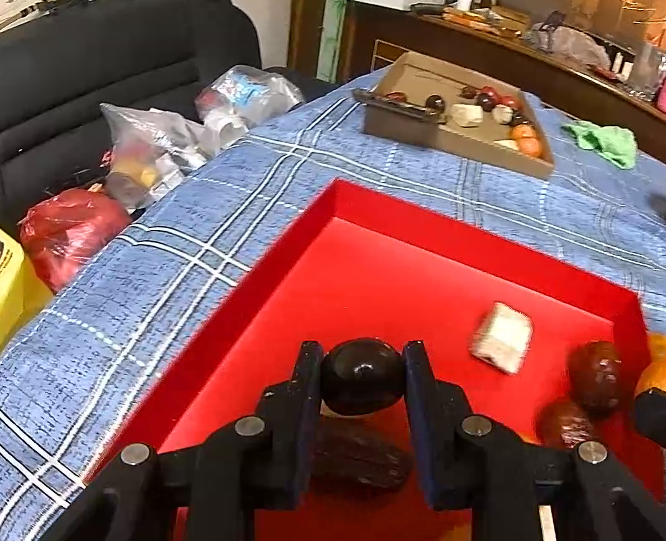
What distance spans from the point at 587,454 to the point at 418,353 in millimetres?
58

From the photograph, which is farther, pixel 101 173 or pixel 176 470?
pixel 101 173

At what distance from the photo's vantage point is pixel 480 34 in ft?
2.515

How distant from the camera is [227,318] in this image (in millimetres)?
177

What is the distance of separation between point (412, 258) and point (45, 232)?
0.598m

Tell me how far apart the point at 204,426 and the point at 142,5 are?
110.0 cm

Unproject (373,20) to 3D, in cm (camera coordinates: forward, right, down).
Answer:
(97.4, 10.8, -75.2)

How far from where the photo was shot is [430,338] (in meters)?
0.207

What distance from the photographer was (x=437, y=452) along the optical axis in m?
0.074

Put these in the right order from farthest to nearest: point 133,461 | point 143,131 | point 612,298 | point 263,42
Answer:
point 263,42 > point 143,131 > point 612,298 > point 133,461

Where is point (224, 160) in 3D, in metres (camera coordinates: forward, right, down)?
(0.312, -0.094, -0.093)

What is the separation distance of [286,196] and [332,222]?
0.044m

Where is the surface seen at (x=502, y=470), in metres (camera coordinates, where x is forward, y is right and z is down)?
(0.063, 0.032, 0.040)

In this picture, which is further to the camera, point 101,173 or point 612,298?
point 101,173

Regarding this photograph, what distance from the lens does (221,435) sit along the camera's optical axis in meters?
0.078

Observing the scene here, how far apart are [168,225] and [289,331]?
0.112 m

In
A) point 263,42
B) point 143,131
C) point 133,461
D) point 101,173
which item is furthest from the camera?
point 263,42

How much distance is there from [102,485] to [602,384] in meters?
0.224

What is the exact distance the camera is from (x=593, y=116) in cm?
69.3

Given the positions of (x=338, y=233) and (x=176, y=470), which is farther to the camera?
(x=338, y=233)

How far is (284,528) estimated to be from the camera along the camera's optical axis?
12.9cm

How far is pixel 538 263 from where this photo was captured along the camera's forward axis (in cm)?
23.0

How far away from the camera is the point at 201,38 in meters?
0.929
